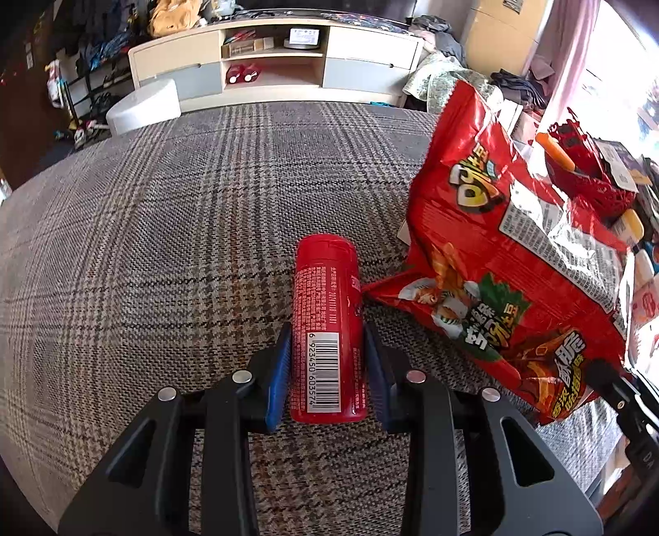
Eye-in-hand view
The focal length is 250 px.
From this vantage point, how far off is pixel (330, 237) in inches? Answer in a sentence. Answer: Looking through the camera, pixel (330, 237) is about 5 inches away.
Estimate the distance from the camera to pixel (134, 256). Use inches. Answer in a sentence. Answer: Relative to the camera, pixel (134, 256) sits at a depth of 5 inches.
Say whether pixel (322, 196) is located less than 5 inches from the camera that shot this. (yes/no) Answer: No
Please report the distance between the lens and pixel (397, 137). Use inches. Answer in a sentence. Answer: Judging by eye, pixel (397, 137) is 10 inches from the camera.
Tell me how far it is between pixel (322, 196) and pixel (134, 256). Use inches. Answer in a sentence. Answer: A string stretched from pixel (322, 196) to pixel (134, 256) would measure 6 inches.
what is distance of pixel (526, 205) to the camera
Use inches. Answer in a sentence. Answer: Pixel (526, 205) sits 3 inches from the camera.
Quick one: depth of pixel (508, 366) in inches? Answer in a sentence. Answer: In camera coordinates, pixel (508, 366) has a depth of 4 inches.
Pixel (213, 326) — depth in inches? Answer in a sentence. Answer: Looking through the camera, pixel (213, 326) is about 5 inches away.
